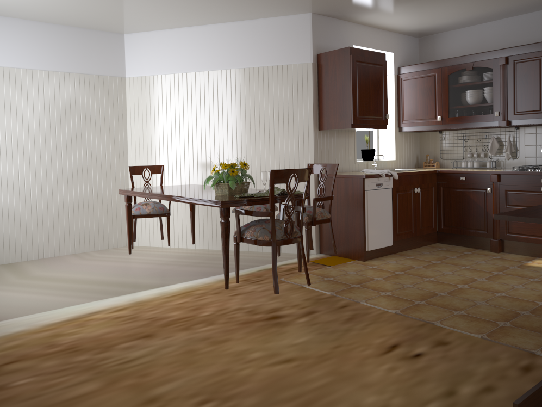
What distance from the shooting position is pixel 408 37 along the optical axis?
5.78 meters

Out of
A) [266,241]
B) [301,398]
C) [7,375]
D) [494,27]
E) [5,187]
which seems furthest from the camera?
[494,27]

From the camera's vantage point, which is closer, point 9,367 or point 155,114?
point 9,367

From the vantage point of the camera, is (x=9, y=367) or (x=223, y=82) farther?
(x=223, y=82)

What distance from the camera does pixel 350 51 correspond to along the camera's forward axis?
4478mm

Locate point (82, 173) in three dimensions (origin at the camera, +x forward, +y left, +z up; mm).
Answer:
(5233, 2058, 325)

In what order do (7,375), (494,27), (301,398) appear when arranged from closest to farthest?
1. (301,398)
2. (7,375)
3. (494,27)

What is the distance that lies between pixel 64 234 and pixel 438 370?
4148mm

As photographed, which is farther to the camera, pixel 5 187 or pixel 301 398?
pixel 5 187

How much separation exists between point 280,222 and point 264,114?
218cm

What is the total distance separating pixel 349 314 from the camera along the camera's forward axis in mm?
3144

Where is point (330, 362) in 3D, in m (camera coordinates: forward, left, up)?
(2.46, -0.29, -0.78)

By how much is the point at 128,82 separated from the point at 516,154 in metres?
4.38

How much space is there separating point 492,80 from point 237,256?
337 cm

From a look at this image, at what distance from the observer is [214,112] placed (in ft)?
16.9

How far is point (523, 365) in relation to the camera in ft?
7.79

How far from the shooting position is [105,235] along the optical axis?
5457 mm

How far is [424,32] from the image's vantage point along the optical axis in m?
5.65

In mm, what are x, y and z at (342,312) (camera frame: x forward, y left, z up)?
(3198, -464, -703)

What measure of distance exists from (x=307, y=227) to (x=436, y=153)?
2935 millimetres

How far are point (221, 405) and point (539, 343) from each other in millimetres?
1717

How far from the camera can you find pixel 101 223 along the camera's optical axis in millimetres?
5414

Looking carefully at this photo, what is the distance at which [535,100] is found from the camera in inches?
178
